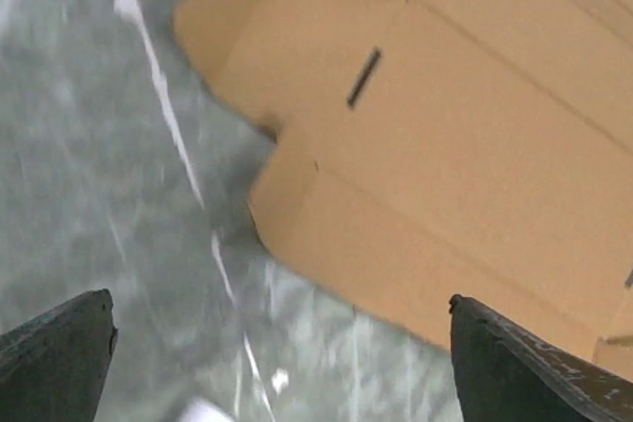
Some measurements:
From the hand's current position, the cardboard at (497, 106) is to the right.
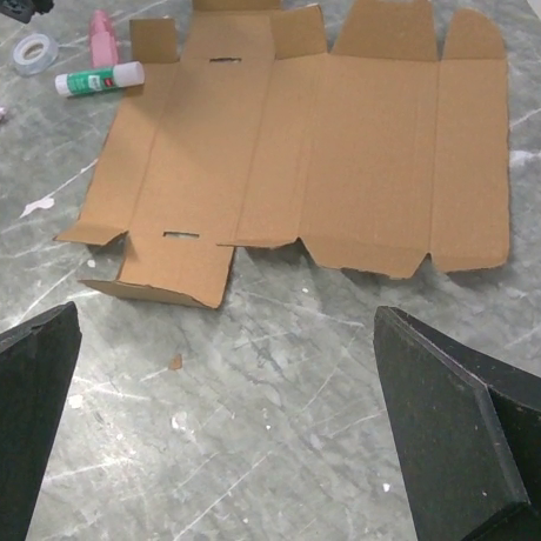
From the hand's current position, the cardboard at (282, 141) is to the right.
